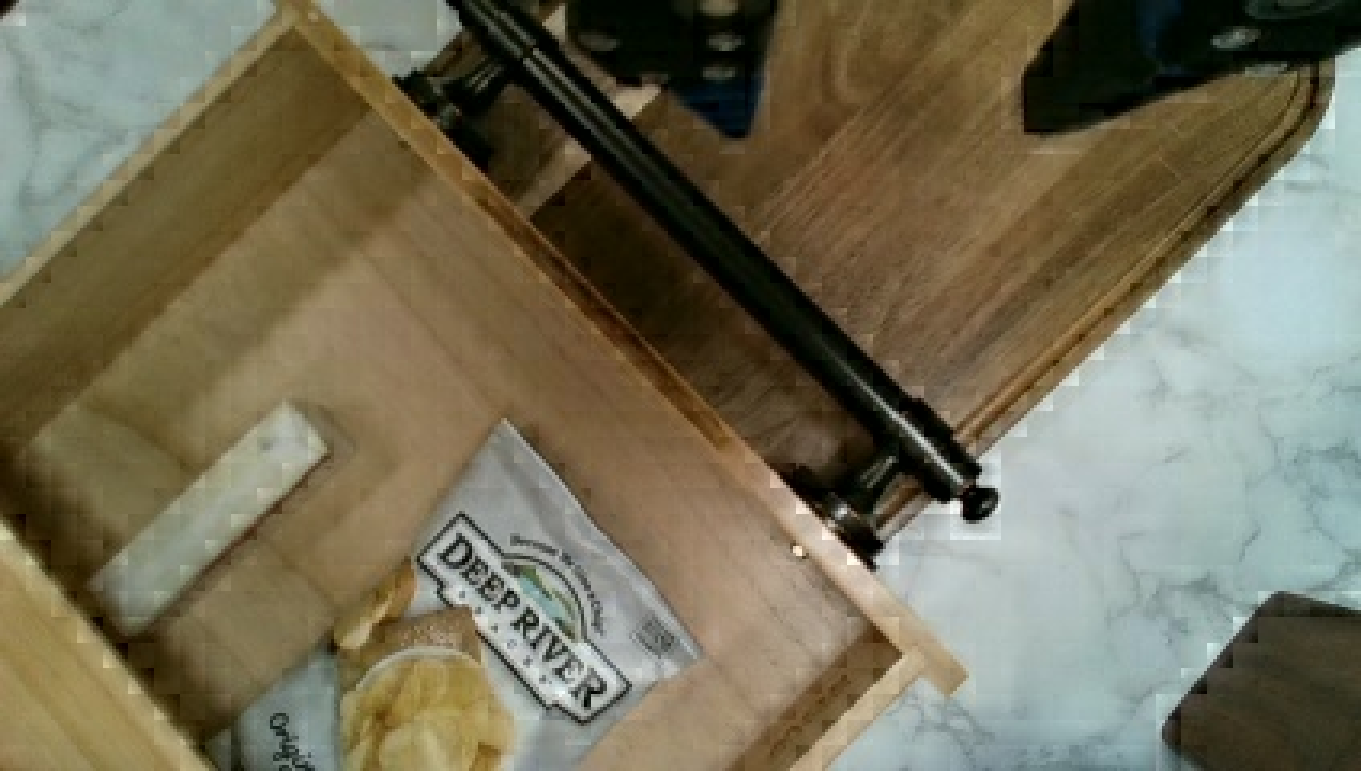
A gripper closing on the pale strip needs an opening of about 3.1cm.
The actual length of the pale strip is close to 11.5cm.
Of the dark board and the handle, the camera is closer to the handle.
